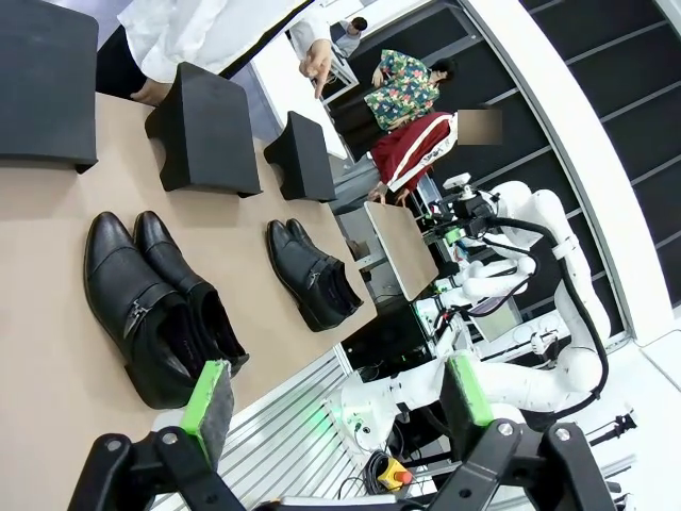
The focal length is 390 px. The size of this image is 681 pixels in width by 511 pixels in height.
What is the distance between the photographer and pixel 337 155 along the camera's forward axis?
1776 millimetres

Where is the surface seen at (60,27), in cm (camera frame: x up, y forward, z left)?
(32.5, 35.9, 38.9)

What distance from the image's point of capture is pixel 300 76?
5.506 ft

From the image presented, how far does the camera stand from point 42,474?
262 mm

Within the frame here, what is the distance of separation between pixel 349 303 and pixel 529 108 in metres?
4.45

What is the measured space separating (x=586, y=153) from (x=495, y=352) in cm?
267.1

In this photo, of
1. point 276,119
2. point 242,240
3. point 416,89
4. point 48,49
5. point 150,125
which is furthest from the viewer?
point 416,89

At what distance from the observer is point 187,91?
2.008ft

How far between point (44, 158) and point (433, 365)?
3.213ft

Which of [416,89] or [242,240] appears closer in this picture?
[242,240]

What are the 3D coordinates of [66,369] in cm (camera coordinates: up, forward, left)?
(-12.3, 34.8, 31.1)

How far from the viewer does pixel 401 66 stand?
291.7cm

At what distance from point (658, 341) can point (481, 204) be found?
4769 millimetres

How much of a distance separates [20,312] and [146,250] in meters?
0.20

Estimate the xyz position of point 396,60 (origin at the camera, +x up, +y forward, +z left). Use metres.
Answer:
(1.679, 2.903, -0.468)

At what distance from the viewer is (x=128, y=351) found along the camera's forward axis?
0.40m

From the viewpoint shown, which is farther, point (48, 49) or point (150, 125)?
point (150, 125)

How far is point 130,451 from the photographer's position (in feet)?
0.29

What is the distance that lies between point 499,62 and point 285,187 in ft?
14.43

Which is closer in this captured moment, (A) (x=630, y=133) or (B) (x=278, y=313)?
(B) (x=278, y=313)

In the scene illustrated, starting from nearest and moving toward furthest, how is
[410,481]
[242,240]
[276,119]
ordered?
[242,240], [410,481], [276,119]

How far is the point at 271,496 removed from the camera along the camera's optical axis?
684 millimetres

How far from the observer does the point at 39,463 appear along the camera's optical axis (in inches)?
10.49
